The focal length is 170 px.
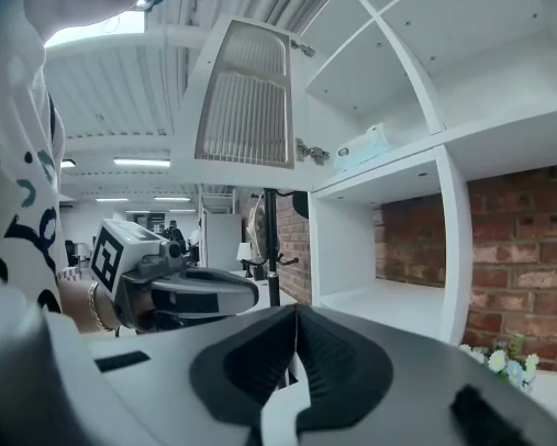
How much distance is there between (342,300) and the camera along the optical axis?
0.324 metres

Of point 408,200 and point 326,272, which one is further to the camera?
point 408,200

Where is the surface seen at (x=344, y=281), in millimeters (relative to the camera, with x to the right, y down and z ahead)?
(168, 153, 392)

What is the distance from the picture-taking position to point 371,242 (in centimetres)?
45.6

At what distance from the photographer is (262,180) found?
339mm

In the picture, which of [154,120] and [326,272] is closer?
[326,272]

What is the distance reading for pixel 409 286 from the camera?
0.343 m

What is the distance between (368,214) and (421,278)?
10.14 inches

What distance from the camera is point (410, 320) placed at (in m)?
0.193

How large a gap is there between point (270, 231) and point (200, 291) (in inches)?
24.17

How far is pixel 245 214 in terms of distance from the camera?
2362 mm

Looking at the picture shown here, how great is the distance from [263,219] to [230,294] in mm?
642

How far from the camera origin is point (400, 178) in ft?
0.728

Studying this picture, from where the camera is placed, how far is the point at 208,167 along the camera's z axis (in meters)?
0.302

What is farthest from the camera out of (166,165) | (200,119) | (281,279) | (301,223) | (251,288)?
(166,165)

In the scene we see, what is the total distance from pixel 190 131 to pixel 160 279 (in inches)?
11.26

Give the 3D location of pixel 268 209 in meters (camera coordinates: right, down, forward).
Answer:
(-0.046, -0.063, 0.763)

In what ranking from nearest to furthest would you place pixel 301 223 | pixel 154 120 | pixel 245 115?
1. pixel 245 115
2. pixel 301 223
3. pixel 154 120

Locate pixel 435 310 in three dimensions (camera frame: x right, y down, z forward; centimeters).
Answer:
(27.4, 15.6, 19.7)

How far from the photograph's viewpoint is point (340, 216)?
0.405 metres

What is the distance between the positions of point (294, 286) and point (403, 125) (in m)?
1.044

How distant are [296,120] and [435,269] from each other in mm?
563
